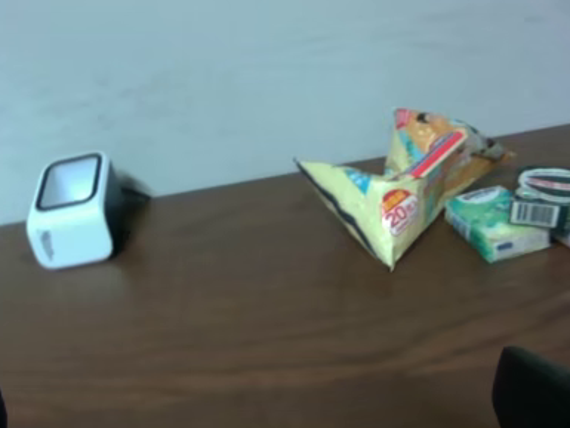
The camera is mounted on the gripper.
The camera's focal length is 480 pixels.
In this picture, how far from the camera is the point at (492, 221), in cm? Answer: Close to 41.1 cm.
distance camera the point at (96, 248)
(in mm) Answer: It's roughly 483 mm from the lens.
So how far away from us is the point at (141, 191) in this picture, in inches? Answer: Roughly 24.3 in.
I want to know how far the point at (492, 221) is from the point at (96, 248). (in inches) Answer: About 14.7 in.
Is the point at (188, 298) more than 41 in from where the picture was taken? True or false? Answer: false
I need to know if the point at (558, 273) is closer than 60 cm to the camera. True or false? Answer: true
